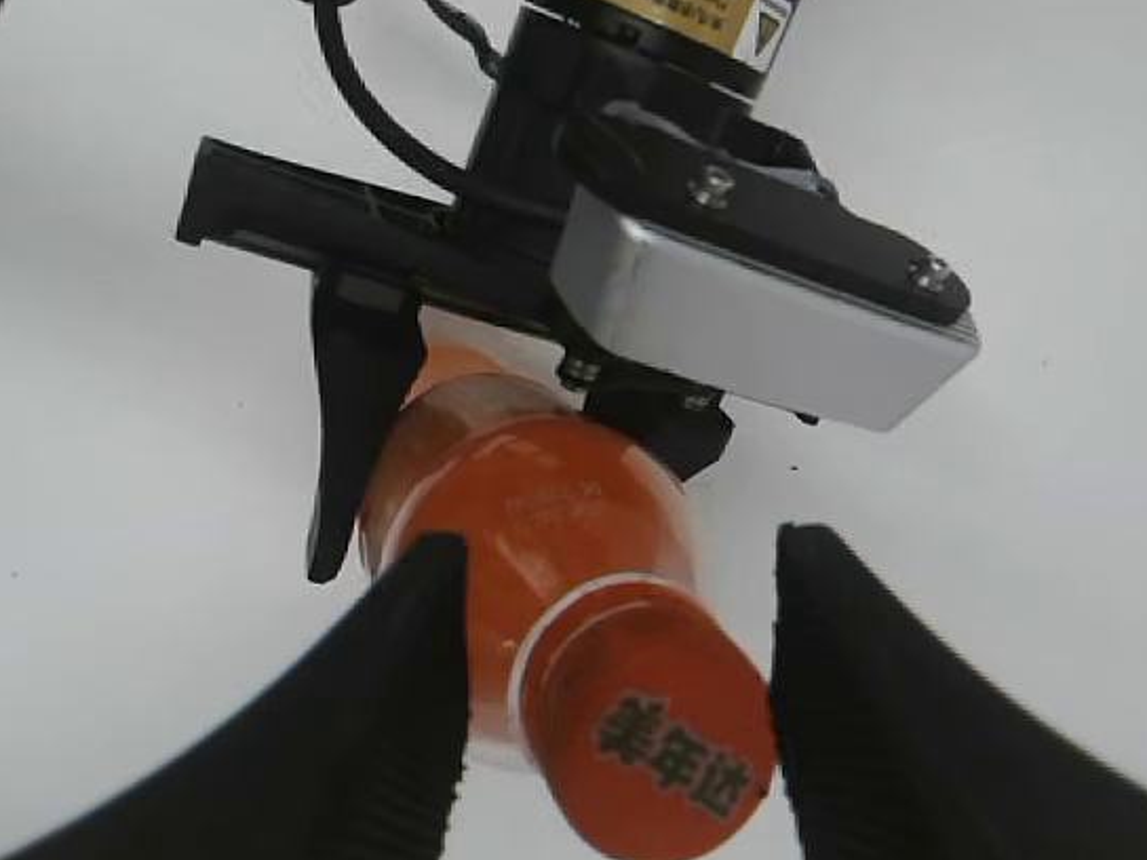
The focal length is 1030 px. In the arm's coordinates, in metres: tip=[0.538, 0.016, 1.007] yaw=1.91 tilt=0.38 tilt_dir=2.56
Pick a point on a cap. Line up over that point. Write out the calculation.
Cap: pixel (669, 755)
Going straight down, the gripper lands at: (599, 570)
Error right in the image ≈ 0.003 m
Error up in the image ≈ -0.017 m
Image right, in the arm's axes = (cos(yaw), sin(yaw)) = (cos(1.91), sin(1.91)) = (-0.333, 0.943)
Image up, in the arm's axes = (-sin(yaw), cos(yaw)) = (-0.943, -0.333)
Move = error right × image right + error up × image up = 0.003 × (-0.333, 0.943) + (-0.017) × (-0.943, -0.333) = (0.015, 0.008) m
New position = tip + move = (0.538, 0.016) + (0.015, 0.008) = (0.553, 0.024) m
Length of the move = √(0.015² + 0.008²) = 0.017 m
Lined up to begin with (within 0.02 m)? 0.017 < 0.02, so yes
